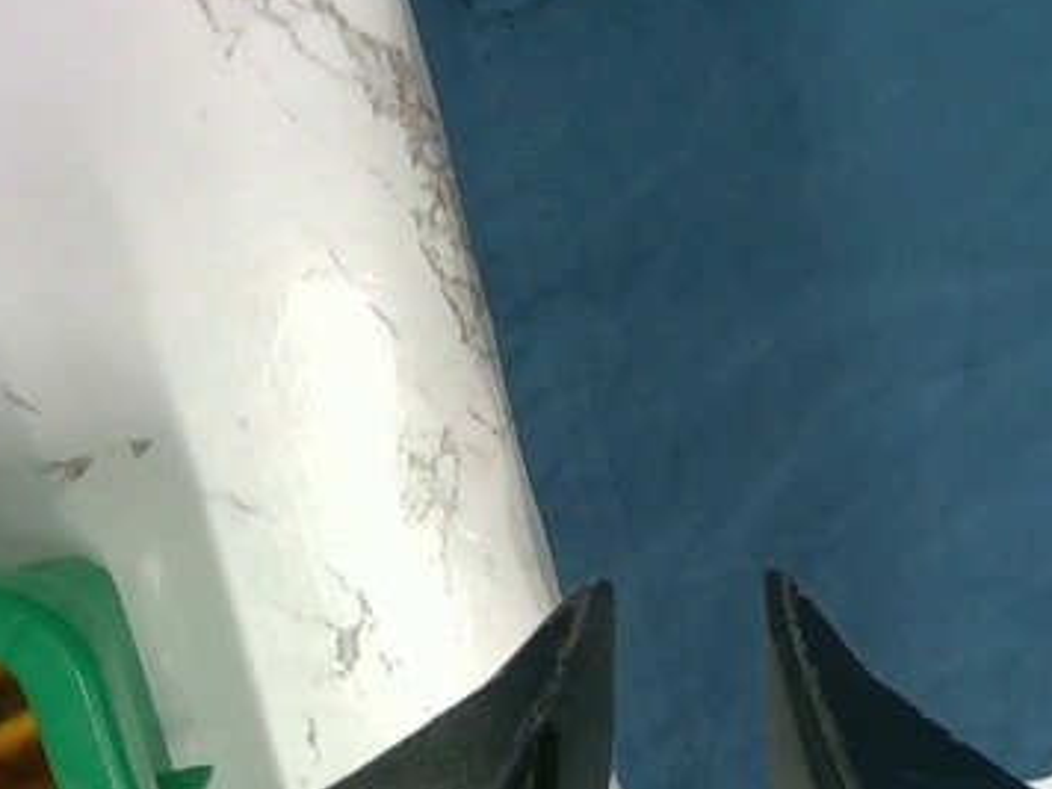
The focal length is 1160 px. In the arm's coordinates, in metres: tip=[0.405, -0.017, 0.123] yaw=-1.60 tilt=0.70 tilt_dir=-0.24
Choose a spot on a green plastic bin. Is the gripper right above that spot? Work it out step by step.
Green plastic bin: pixel (45, 619)
Where the gripper would land: (605, 449)
Offset right in the image ≈ -0.095 m
Offset up in the image ≈ -0.012 m
Image right, in the arm's axes = (cos(yaw), sin(yaw)) = (cos(-1.60), sin(-1.60)) = (-0.029, -1.000)
Image up, in the arm's axes = (-sin(yaw), cos(yaw)) = (1.000, -0.029)
Move = offset right × image right + offset up × image up = -0.095 × (-0.029, -1.000) + (-0.012) × (1.000, -0.029) = (-0.009, 0.095) m
New position = tip + move = (0.405, -0.017) + (-0.009, 0.095) = (0.396, 0.078) m
Length of the move = √((-0.009)² + 0.095²) = 0.095 m
Lined up (within 0.02 m)? 0.095 ≥ 0.02, so no
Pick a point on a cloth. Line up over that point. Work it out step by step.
Cloth: pixel (1044, 190)
Where the gripper would land: (605, 449)
Offset right in the image ≈ 0.099 m
Offset up in the image ≈ 0.055 m
Image right, in the arm's axes = (cos(yaw), sin(yaw)) = (cos(-1.60), sin(-1.60)) = (-0.029, -1.000)
Image up, in the arm's axes = (-sin(yaw), cos(yaw)) = (1.000, -0.029)
Move = offset right × image right + offset up × image up = 0.099 × (-0.029, -1.000) + 0.055 × (1.000, -0.029) = (0.052, -0.101) m
New position = tip + move = (0.405, -0.017) + (0.052, -0.101) = (0.457, -0.118) m
Length of the move = √(0.052² + (-0.101)²) = 0.114 m
Lined up to begin with (within 0.02 m)? 0.114 ≥ 0.02, so no
